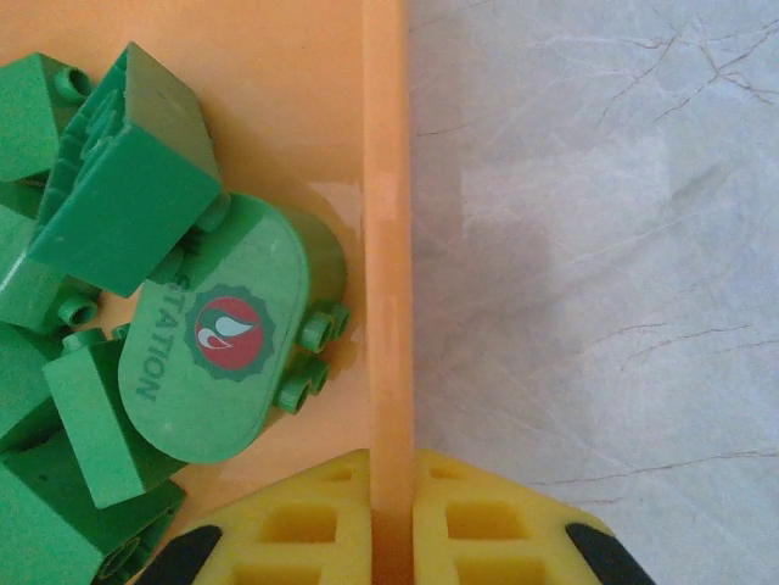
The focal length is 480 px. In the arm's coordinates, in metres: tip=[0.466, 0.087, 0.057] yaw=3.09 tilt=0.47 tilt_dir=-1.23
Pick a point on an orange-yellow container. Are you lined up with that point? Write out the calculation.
Orange-yellow container: at (298, 79)
Going straight down, the gripper lands at: (419, 415)
Gap right in the picture ≈ -0.031 m
Gap up in the picture ≈ 0.093 m
Picture right, in the arm's axes = (cos(yaw), sin(yaw)) = (cos(3.09), sin(3.09)) = (-0.999, 0.052)
Picture up, in the arm's axes = (-sin(yaw), cos(yaw)) = (-0.052, -0.999)
Move = gap right · picture right + gap up · picture up = -0.031 · (-0.999, 0.052) + 0.093 · (-0.052, -0.999) = (0.026, -0.095) m
Target = tip + move = (0.466, 0.087) + (0.026, -0.095) = (0.492, -0.008) m
Length of the move = √(0.026² + (-0.095)²) = 0.098 m
Lined up (within 0.02 m)? 0.098 ≥ 0.02, so no
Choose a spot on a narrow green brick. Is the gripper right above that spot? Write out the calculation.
Narrow green brick: at (119, 466)
Going straight down, the gripper lands at: (419, 415)
Gap right in the picture ≈ -0.069 m
Gap up in the picture ≈ -0.007 m
Picture right, in the arm's axes = (cos(yaw), sin(yaw)) = (cos(3.09), sin(3.09)) = (-0.999, 0.052)
Picture up, in the arm's axes = (-sin(yaw), cos(yaw)) = (-0.052, -0.999)
Move = gap right · picture right + gap up · picture up = -0.069 · (-0.999, 0.052) + (-0.007) · (-0.052, -0.999) = (0.069, 0.003) m
Target = tip + move = (0.466, 0.087) + (0.069, 0.003) = (0.535, 0.090) m
Length of the move = √(0.069² + 0.003²) = 0.069 m
Lined up (within 0.02 m)? 0.069 ≥ 0.02, so no
